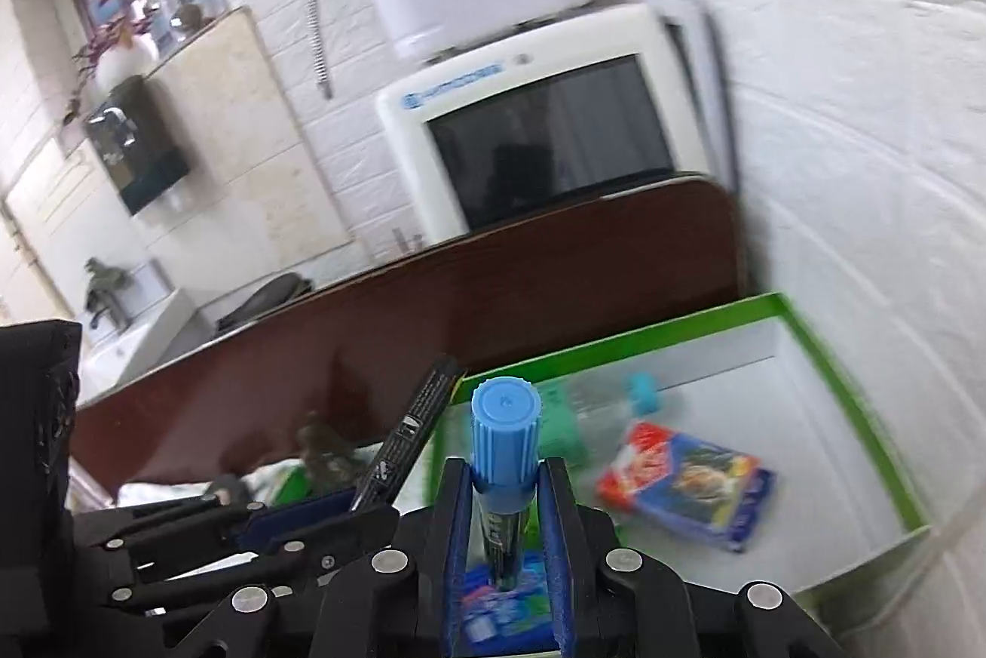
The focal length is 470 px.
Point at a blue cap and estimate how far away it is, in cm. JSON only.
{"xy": [504, 403], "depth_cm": 10.2}
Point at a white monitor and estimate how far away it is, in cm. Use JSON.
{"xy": [580, 106], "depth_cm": 28.3}
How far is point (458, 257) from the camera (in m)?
0.293
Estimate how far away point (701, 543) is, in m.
0.257
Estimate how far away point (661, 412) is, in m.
0.340
